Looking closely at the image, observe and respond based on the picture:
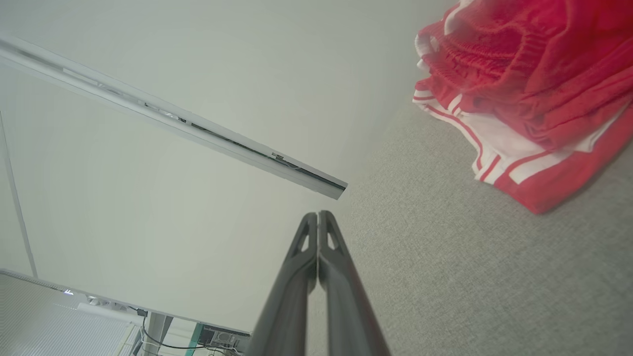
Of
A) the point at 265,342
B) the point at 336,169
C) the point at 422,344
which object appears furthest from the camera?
the point at 336,169

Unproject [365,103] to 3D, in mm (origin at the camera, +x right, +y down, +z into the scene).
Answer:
(134, -253, 650)

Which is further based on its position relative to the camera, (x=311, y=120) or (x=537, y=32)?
(x=311, y=120)

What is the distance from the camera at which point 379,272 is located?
0.245 meters

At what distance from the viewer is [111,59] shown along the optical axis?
0.579 meters

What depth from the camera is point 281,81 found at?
0.617 m

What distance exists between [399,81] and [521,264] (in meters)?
0.599

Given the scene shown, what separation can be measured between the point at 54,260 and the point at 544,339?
4.630 ft

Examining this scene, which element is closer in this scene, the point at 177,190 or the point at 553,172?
the point at 553,172

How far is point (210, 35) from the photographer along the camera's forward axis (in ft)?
1.843

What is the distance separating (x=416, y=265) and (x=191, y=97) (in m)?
0.677

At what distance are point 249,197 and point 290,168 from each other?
0.168 m

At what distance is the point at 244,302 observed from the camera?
107.7 centimetres

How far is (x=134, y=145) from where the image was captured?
0.690 metres

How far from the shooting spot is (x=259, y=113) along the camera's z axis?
660 millimetres

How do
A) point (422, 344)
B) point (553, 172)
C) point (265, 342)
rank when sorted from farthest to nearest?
1. point (422, 344)
2. point (553, 172)
3. point (265, 342)

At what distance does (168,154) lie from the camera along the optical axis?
708 mm

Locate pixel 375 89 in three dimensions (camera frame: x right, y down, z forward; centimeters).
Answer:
(15.5, -28.2, 63.1)

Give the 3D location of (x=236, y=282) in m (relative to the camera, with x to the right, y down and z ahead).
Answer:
(-0.329, 0.349, 1.001)

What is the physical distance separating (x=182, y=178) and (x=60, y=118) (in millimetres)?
351

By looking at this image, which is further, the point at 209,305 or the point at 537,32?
the point at 209,305

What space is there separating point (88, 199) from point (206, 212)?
387mm

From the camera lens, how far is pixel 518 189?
5.58 inches
